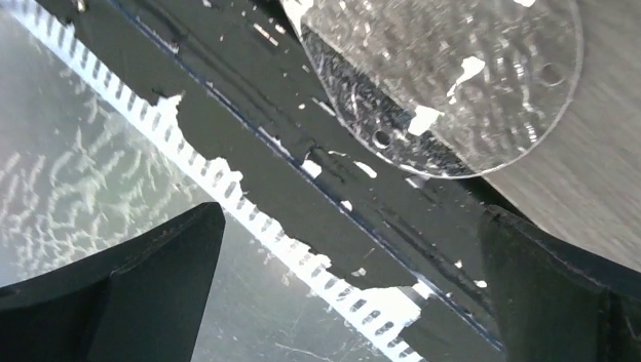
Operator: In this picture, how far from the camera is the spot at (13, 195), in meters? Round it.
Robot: ~0.41 m
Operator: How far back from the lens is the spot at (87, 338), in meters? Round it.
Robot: ~0.08 m
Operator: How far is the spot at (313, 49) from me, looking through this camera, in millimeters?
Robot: ~228 mm
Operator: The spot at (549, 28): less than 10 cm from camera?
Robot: No
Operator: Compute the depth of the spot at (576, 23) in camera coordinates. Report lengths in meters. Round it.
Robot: ~0.17 m
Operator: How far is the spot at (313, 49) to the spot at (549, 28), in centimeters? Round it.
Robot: ~11 cm
